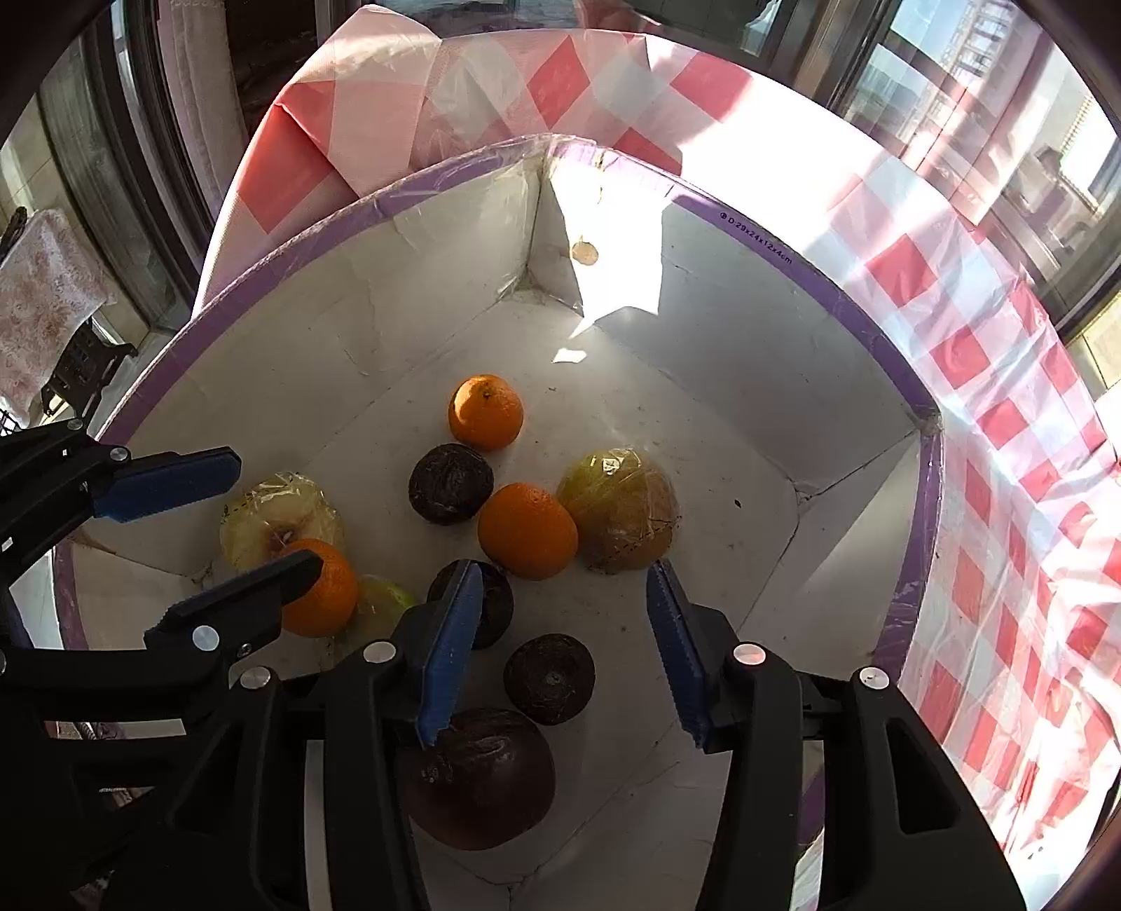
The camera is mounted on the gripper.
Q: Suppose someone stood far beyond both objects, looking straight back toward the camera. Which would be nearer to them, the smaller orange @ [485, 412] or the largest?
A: the smaller orange
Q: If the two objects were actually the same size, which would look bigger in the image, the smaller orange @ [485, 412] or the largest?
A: the largest
